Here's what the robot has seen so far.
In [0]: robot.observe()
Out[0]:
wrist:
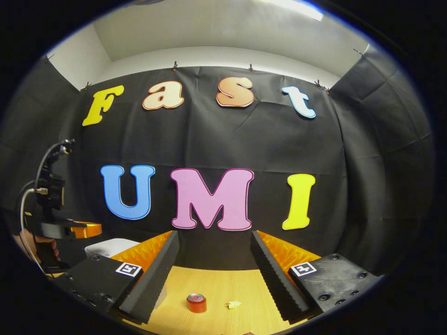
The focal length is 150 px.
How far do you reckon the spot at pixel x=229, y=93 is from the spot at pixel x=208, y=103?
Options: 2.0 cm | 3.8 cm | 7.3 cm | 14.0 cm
14.0 cm
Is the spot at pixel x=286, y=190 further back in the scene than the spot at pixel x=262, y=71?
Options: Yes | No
No
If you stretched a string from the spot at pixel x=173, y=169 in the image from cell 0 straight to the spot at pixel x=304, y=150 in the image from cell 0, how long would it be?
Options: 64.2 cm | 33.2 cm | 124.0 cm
64.2 cm
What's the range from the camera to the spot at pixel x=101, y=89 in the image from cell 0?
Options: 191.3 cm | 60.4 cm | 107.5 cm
60.4 cm
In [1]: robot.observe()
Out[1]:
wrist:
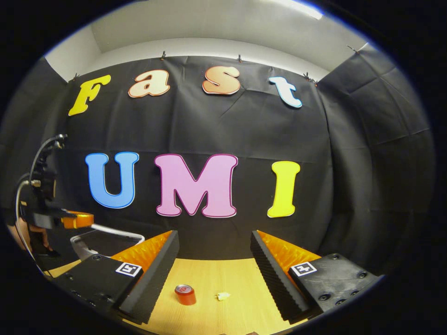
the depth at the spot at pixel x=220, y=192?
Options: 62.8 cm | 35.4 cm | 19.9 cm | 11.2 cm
62.8 cm
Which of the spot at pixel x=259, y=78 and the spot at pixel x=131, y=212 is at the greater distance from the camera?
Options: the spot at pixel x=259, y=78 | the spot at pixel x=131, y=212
the spot at pixel x=259, y=78
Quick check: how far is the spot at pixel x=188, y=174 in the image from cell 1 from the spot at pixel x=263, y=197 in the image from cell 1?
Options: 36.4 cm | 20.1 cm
36.4 cm
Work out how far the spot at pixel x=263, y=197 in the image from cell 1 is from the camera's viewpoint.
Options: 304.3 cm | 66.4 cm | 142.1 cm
66.4 cm
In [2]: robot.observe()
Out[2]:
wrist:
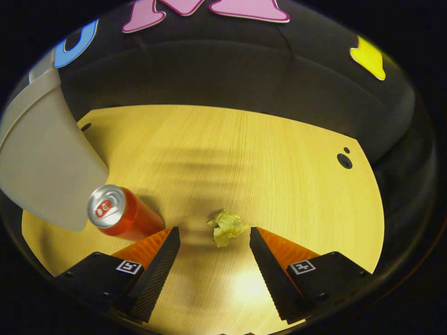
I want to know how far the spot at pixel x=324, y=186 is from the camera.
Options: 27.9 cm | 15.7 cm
27.9 cm
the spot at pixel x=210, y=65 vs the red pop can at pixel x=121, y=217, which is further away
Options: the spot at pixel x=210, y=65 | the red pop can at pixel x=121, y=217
the spot at pixel x=210, y=65
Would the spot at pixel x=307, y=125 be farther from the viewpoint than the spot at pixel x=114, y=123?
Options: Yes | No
Yes
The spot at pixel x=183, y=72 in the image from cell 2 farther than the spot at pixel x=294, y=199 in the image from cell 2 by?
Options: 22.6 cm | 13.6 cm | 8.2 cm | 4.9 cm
4.9 cm
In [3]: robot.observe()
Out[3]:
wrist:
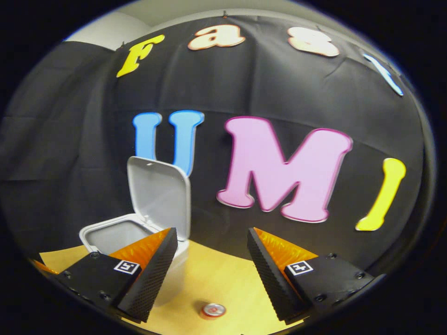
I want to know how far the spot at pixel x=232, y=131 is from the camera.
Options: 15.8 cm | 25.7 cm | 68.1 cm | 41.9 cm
41.9 cm
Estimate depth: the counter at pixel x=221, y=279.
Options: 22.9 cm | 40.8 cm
40.8 cm
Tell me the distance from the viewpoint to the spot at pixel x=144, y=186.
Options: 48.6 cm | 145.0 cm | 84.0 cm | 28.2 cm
28.2 cm
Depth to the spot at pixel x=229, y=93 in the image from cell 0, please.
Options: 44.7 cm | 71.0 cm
71.0 cm
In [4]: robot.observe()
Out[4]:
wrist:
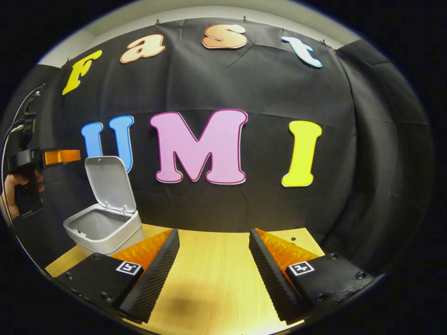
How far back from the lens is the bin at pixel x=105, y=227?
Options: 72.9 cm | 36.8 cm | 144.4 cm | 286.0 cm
36.8 cm
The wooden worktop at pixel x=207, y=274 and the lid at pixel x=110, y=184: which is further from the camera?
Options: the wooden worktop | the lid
the wooden worktop
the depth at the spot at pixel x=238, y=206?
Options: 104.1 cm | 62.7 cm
62.7 cm
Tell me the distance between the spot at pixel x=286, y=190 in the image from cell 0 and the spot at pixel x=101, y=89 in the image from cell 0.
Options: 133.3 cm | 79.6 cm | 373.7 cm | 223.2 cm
133.3 cm
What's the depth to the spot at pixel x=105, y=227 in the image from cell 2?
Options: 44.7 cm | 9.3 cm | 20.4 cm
9.3 cm
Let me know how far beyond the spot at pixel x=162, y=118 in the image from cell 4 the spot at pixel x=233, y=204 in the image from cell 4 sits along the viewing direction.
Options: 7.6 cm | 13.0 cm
13.0 cm
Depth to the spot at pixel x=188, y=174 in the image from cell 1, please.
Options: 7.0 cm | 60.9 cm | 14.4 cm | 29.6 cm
60.9 cm
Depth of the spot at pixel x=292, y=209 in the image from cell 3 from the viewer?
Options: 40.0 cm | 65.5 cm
40.0 cm
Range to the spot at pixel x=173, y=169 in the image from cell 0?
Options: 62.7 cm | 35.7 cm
62.7 cm
